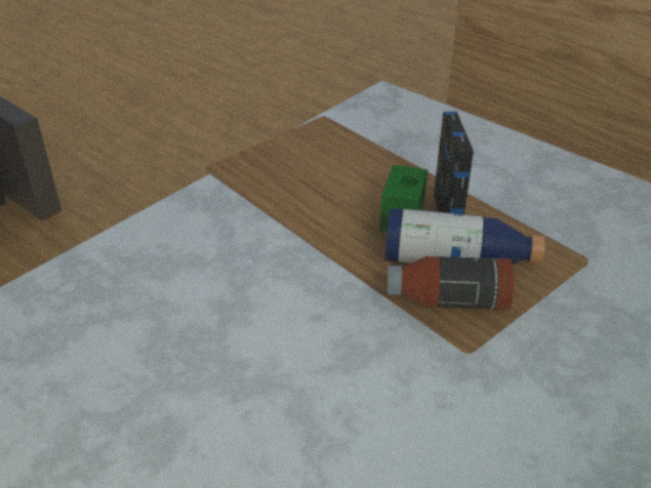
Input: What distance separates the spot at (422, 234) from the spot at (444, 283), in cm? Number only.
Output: 7.3
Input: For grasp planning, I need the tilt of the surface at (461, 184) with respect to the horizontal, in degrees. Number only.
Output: 90
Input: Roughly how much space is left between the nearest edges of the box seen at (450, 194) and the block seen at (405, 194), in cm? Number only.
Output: 1.5
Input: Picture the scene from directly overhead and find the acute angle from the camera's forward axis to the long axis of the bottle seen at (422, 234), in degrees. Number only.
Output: 81
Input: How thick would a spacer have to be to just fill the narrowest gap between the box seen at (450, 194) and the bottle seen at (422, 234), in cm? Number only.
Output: 1.1
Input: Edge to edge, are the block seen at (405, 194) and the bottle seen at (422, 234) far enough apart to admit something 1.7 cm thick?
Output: no
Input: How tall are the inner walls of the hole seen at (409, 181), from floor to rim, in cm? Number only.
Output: 1.0
